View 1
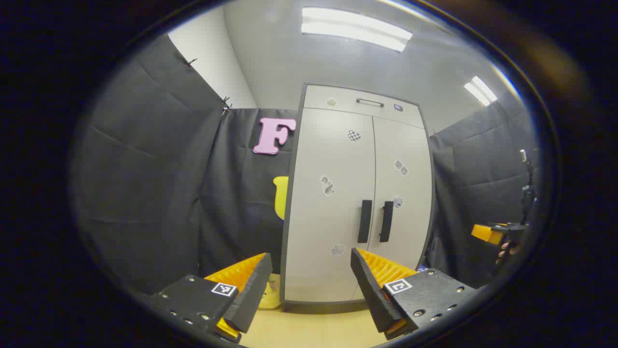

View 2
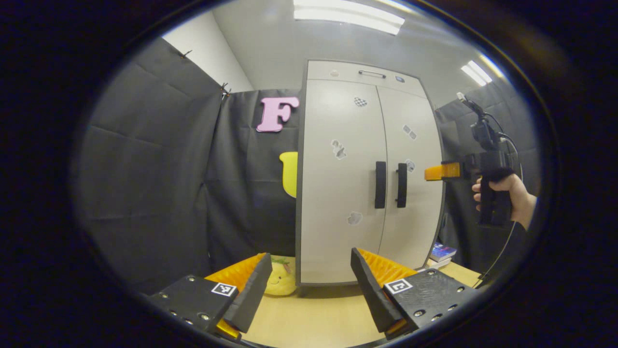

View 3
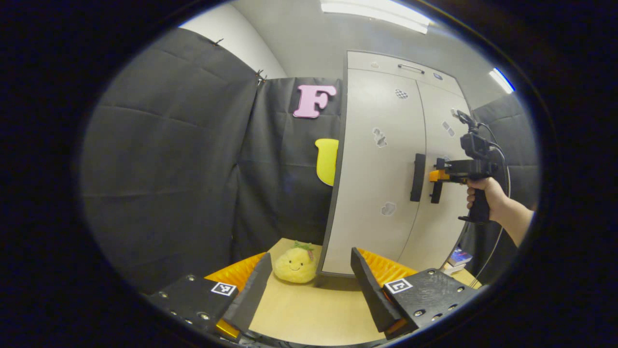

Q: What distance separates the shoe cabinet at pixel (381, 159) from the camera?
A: ~44.1 centimeters
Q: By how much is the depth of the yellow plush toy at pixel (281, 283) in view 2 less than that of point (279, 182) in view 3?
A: 56.0 centimeters
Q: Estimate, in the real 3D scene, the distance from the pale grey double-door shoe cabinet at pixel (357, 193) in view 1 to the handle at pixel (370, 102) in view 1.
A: ~47.1 centimeters
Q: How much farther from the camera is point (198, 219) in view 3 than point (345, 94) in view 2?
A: 22.7 centimeters
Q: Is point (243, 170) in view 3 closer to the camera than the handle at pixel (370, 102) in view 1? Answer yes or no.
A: no
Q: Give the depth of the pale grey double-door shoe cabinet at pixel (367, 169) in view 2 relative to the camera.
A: ~47.6 centimeters
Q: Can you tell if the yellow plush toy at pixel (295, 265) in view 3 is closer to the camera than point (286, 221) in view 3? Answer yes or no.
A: yes
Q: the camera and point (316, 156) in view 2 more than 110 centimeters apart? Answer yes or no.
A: no
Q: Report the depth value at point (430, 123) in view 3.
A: ~39.2 centimeters
